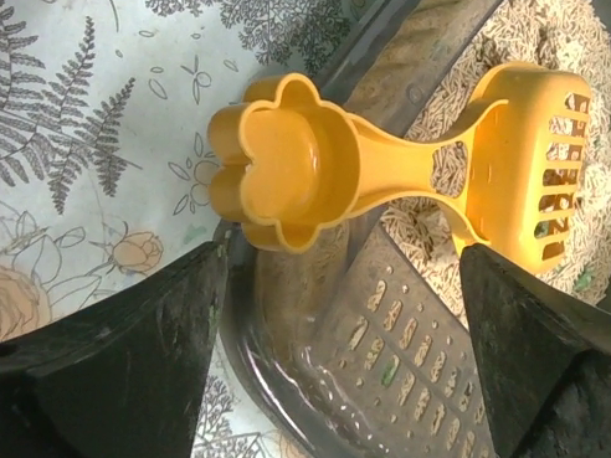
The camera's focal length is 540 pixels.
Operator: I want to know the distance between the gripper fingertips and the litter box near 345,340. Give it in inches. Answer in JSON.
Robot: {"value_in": 1.7}
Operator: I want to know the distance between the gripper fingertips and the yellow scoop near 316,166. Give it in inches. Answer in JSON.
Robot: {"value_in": 1.0}
